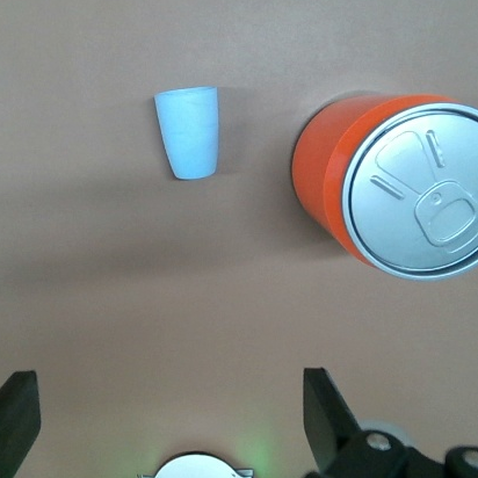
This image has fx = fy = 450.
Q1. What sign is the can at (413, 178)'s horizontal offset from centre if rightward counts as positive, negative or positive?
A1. Positive

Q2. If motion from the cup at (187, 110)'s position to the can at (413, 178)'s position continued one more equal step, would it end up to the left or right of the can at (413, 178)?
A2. Right

